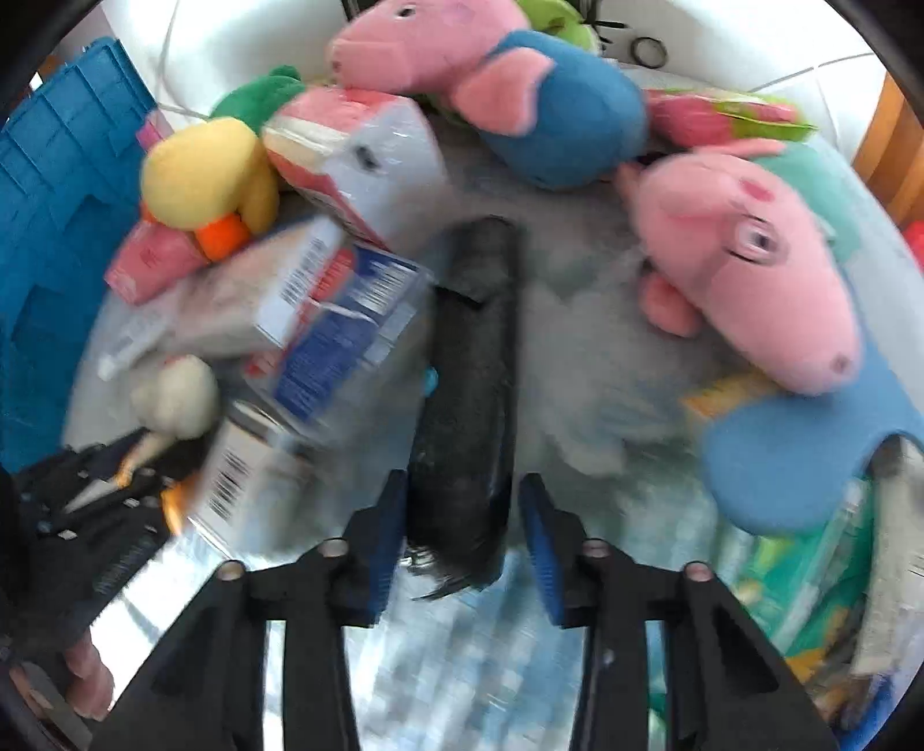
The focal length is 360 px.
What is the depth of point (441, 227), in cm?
17.6
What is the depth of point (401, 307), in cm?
13.1
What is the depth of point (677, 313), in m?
0.138
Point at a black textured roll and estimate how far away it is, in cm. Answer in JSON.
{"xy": [460, 470], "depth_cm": 10.3}
